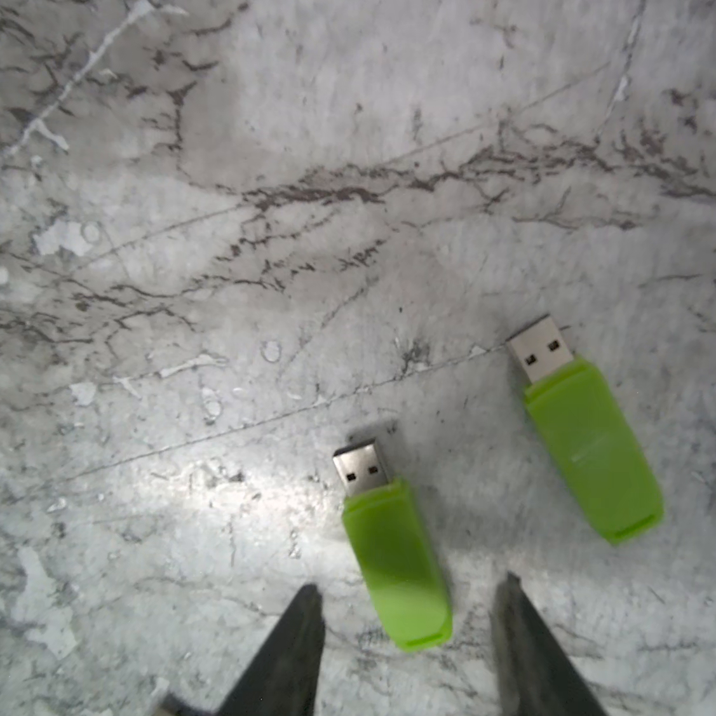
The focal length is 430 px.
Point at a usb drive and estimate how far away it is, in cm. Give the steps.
Location: (575, 414)
Edges: (530, 326), (638, 534)
Span in pixels = √((638 - 530)² + (534 - 326)²) = 234 px
True span ≈ 5.6 cm
Depth = focal length × true span / span in pixels = 430 × 5.6 / 234 = 10.3 cm
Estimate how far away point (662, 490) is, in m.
0.114
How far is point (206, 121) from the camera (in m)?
0.106
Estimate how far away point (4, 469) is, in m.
0.126
